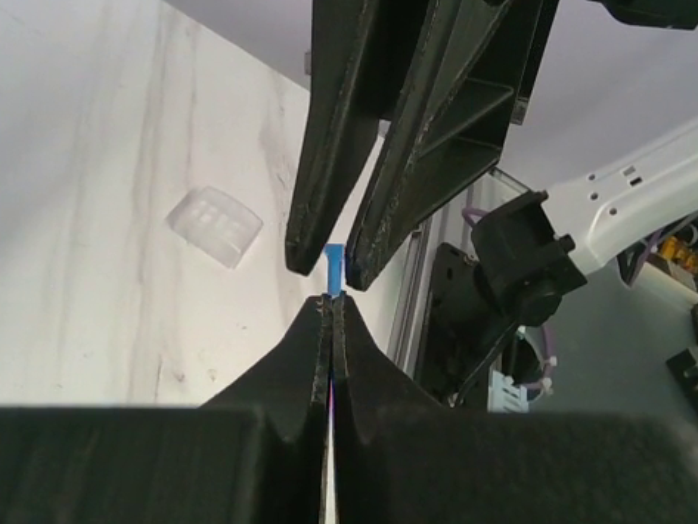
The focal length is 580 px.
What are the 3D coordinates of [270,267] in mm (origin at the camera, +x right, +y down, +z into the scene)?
(-66, 5, 486)

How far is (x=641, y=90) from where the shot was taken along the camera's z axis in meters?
0.686

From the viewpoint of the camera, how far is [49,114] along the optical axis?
1.516 ft

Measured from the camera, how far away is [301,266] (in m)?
0.152

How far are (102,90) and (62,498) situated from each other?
1.797 ft

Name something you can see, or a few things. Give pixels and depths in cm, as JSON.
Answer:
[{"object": "white table", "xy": [21, 171], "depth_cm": 41.8}]

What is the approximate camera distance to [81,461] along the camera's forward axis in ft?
0.106

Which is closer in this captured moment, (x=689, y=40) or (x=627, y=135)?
(x=689, y=40)

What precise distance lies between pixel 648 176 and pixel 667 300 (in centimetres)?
46.5

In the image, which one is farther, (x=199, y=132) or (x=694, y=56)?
(x=694, y=56)

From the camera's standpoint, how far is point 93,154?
462 millimetres

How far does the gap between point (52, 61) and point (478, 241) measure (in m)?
0.410

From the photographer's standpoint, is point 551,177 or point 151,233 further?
point 551,177

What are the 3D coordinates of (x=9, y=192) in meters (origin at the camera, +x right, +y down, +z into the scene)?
(-0.244, -0.050, 0.403)

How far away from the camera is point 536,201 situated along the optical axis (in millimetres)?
464

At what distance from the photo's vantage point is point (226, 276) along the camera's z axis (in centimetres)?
45.9

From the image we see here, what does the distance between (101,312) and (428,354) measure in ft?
0.874

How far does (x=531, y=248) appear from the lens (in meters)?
0.451
